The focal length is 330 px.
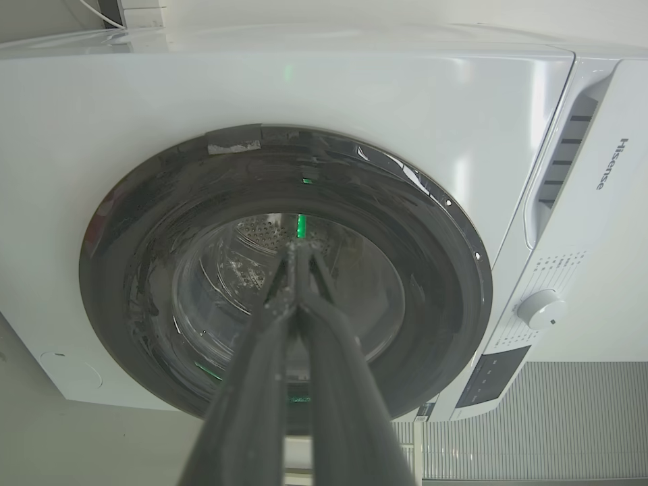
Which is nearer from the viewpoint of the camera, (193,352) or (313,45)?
(313,45)

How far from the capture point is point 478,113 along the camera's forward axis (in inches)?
11.75

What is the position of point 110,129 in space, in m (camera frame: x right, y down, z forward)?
(-0.208, -0.110, 0.304)

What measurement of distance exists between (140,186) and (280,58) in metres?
0.18

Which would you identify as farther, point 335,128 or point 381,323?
point 381,323

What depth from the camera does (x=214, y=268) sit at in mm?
466

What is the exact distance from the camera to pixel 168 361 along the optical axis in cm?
45.3

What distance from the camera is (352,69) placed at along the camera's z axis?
0.910ft

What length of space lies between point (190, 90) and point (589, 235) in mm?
476

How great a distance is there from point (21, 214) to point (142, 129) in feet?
0.69

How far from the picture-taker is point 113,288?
1.235ft

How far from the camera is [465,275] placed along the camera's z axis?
37.8cm

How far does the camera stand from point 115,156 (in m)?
0.32

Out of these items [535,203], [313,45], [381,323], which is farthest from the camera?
[381,323]

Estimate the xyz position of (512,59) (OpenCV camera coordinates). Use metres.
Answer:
(0.156, -0.153, 0.274)

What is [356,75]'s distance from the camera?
0.28m

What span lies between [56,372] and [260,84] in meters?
0.64

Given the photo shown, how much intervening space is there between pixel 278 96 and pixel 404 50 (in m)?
0.11

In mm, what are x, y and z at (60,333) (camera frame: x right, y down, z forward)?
(-418, 144, 495)

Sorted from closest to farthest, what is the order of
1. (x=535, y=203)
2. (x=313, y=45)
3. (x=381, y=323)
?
1. (x=313, y=45)
2. (x=535, y=203)
3. (x=381, y=323)

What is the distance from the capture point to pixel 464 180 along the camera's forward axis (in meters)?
0.34

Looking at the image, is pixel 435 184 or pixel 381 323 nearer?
pixel 435 184

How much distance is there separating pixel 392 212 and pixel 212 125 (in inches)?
7.55
